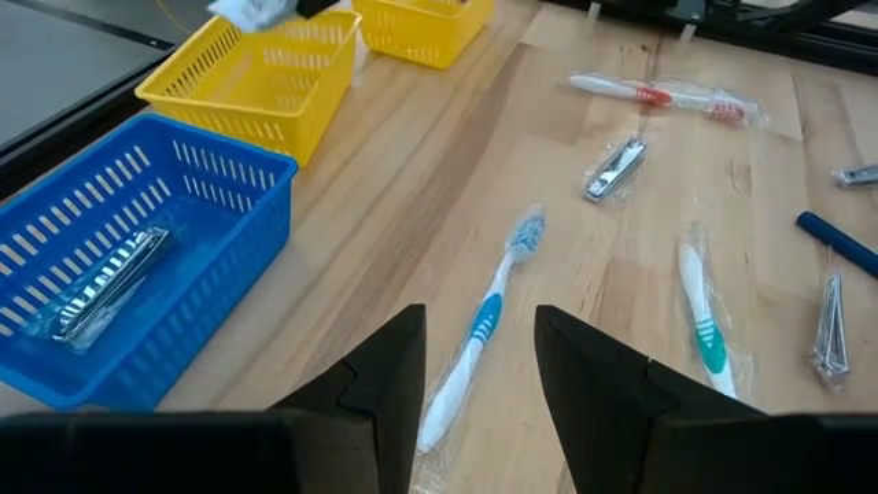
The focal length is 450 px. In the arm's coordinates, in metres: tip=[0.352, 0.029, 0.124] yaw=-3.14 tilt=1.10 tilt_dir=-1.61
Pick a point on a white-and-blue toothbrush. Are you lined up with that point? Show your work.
White-and-blue toothbrush: pixel (526, 238)
Going straight down, the gripper lands at: (443, 482)
Offset right in the image ≈ 0.051 m
Offset up in the image ≈ 0.141 m
Image right, in the arm's axes = (cos(yaw), sin(yaw)) = (cos(-3.14), sin(-3.14)) = (-1.000, -0.002)
Image up, in the arm's axes = (-sin(yaw), cos(yaw)) = (0.002, -1.000)
Move = offset right * image right + offset up * image up = 0.051 * (-1.000, -0.002) + 0.141 * (0.002, -1.000) = (-0.051, -0.141) m
New position = tip + move = (0.352, 0.029) + (-0.051, -0.141) = (0.301, -0.112) m
Length of the move = sqrt((-0.051)^2 + (-0.141)^2) = 0.150 m
Lined up (within 0.02 m)? 0.150 >= 0.02, so no
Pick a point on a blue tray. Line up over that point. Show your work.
Blue tray: pixel (166, 176)
Going straight down, the gripper lands at: (443, 482)
Offset right in the image ≈ -0.181 m
Offset up in the image ≈ 0.166 m
Image right, in the arm's axes = (cos(yaw), sin(yaw)) = (cos(-3.14), sin(-3.14)) = (-1.000, -0.002)
Image up, in the arm's axes = (-sin(yaw), cos(yaw)) = (0.002, -1.000)
Move = offset right * image right + offset up * image up = -0.181 * (-1.000, -0.002) + 0.166 * (0.002, -1.000) = (0.181, -0.166) m
New position = tip + move = (0.352, 0.029) + (0.181, -0.166) = (0.533, -0.137) m
Length of the move = sqrt(0.181^2 + (-0.166)^2) = 0.246 m
Already lined up (within 0.02 m)? 0.246 >= 0.02, so no
